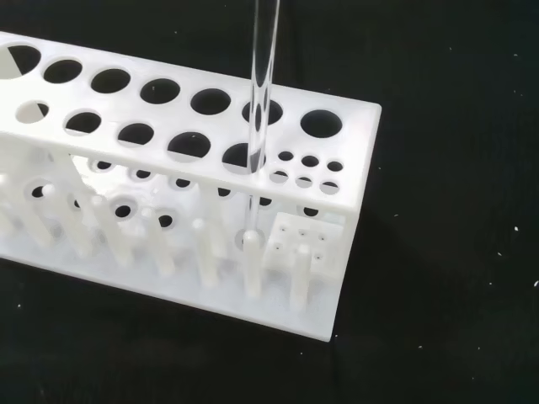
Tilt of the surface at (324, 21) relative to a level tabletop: 0°
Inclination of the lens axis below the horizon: 56°
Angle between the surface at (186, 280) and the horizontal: 4°
